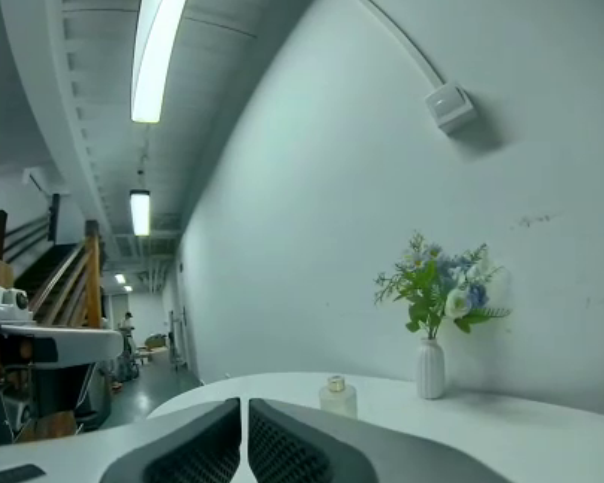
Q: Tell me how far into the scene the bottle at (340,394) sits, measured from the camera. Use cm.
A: 36.2cm, roughly.
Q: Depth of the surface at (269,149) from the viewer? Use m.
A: Somewhere near 1.134m.
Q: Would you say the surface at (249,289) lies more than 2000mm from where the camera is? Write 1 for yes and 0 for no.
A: 0
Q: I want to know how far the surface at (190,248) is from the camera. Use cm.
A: That's 266.8cm.
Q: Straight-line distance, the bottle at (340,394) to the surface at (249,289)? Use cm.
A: It's about 100.5cm.
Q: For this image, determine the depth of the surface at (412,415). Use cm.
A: 36.5cm.
